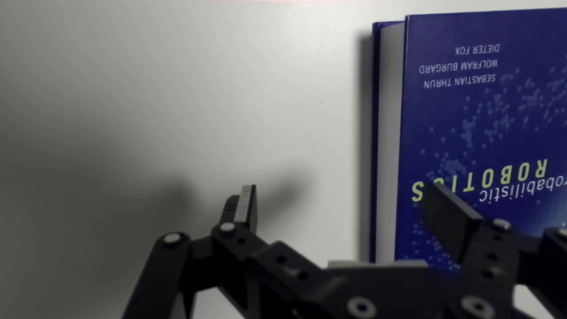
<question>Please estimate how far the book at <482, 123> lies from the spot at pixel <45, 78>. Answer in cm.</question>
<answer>29.3 cm</answer>
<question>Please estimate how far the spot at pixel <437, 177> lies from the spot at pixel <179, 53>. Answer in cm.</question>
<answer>20.2 cm</answer>
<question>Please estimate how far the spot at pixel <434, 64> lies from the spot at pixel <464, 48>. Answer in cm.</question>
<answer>2.4 cm</answer>
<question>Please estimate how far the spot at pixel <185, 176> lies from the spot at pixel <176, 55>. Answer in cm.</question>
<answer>8.2 cm</answer>
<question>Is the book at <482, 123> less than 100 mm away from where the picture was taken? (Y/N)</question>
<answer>N</answer>
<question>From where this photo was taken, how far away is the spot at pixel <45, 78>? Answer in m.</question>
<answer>0.182 m</answer>
